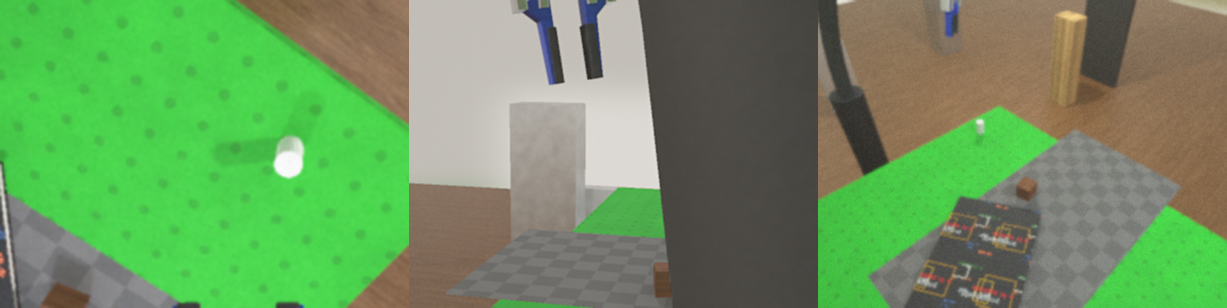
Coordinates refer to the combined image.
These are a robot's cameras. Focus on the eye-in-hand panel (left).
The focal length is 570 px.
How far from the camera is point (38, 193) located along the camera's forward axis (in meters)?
0.448

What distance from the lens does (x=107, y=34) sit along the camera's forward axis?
0.392 meters

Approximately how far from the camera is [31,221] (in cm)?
45.8

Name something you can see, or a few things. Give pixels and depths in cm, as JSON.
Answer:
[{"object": "cap", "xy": [289, 157], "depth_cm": 36.7}]

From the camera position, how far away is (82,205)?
44.5cm

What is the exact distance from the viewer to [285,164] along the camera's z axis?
1.212ft
